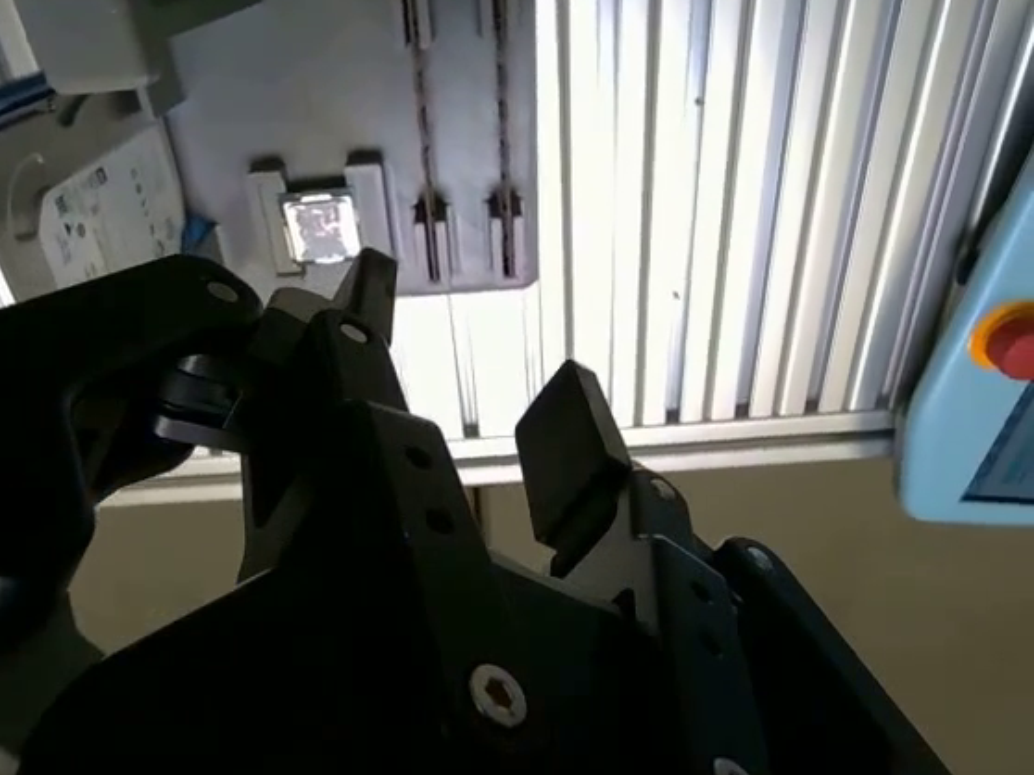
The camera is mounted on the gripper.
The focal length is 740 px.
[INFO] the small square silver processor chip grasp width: 3.5 cm
